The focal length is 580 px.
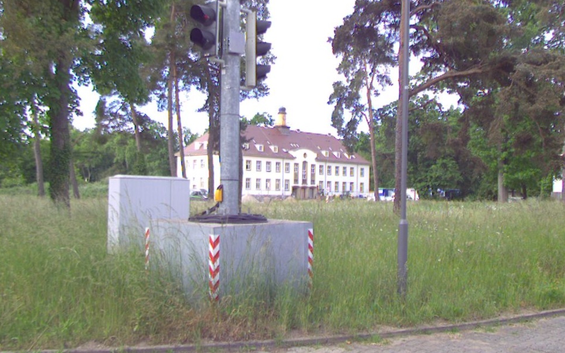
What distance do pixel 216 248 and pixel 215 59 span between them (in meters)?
2.15

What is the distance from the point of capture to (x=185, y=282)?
5.93m

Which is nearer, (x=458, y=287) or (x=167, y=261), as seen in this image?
(x=167, y=261)

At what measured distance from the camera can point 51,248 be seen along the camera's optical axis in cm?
697

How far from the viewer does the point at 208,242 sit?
5842mm

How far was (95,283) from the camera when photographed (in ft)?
19.2

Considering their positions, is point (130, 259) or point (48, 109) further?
point (48, 109)

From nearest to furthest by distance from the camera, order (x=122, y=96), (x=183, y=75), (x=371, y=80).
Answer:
(x=122, y=96)
(x=183, y=75)
(x=371, y=80)

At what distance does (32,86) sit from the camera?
1658 centimetres

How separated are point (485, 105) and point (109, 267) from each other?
57.7ft

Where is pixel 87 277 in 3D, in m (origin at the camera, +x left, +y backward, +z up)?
(2.04, -6.04, -1.02)

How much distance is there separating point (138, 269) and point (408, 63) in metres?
3.76

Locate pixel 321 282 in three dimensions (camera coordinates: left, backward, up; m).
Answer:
(-0.43, -6.46, -1.13)

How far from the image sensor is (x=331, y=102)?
71149 millimetres

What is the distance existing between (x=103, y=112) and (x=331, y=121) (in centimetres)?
2754

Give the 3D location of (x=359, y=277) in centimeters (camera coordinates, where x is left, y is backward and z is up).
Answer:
(-88, -667, -111)

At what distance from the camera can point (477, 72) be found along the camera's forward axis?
2173 centimetres

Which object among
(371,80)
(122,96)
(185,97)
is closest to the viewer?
(122,96)

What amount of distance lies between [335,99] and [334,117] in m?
2.13

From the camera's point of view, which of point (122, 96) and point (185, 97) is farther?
point (185, 97)

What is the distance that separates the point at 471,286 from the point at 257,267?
311cm

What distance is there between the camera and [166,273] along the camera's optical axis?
5.51 m

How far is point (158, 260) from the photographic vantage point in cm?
601
